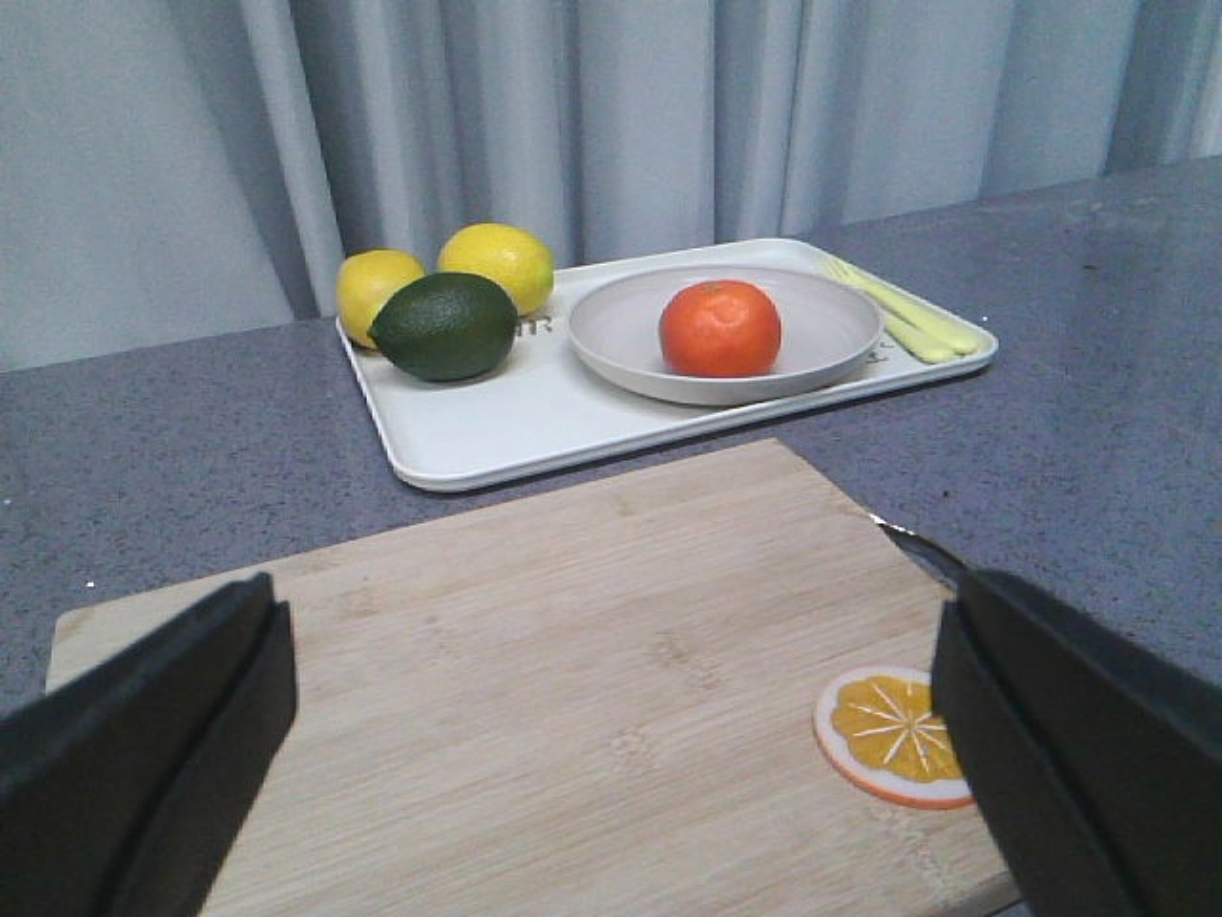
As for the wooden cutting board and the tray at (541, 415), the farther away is the tray.
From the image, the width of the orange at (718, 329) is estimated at 68 mm.
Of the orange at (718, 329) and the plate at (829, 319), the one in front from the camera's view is the orange.
